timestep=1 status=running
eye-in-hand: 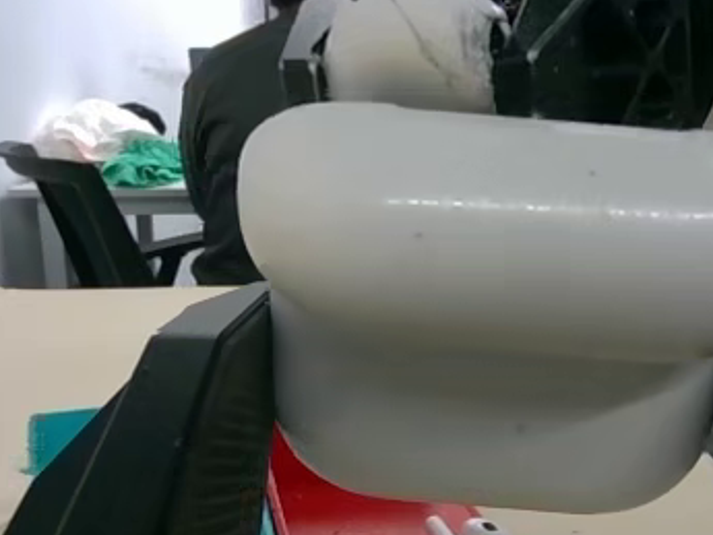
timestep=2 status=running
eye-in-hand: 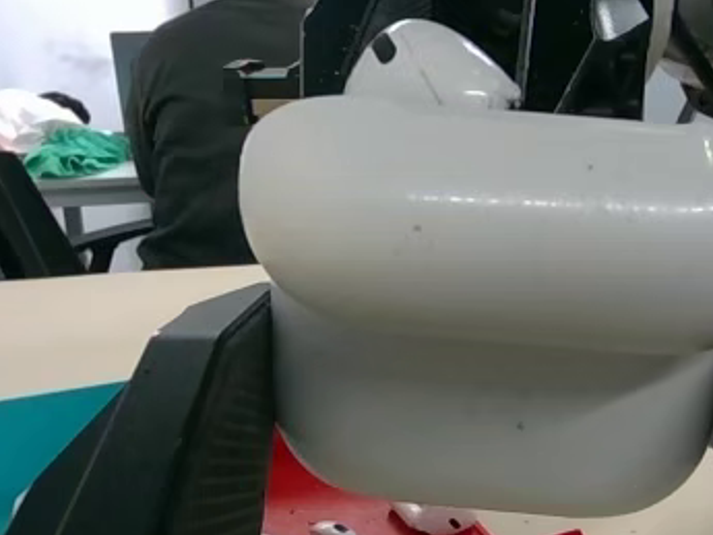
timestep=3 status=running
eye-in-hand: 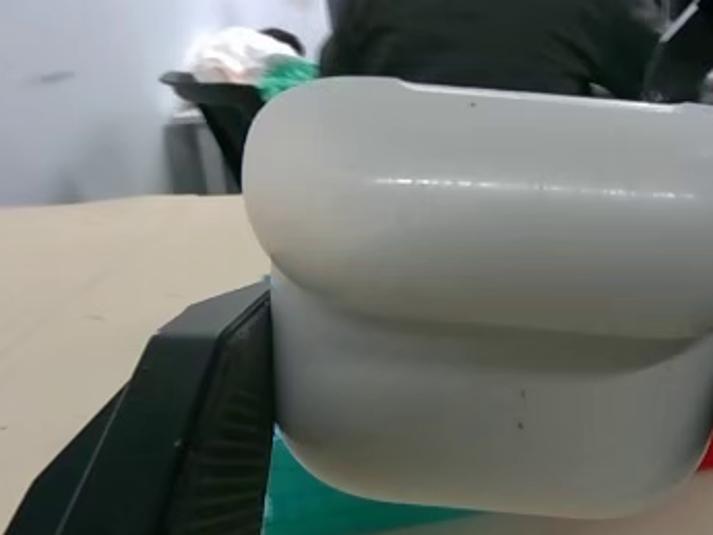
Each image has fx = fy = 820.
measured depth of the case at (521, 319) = 0.078 m
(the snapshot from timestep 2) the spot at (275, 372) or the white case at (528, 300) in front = the white case at (528, 300)
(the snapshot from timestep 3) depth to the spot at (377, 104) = 0.081 m
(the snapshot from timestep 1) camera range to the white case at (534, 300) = 0.071 m
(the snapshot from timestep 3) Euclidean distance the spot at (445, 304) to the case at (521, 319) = 0.008 m
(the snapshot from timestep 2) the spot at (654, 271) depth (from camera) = 0.069 m
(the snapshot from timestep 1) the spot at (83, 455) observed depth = 0.068 m
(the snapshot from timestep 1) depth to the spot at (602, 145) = 0.075 m
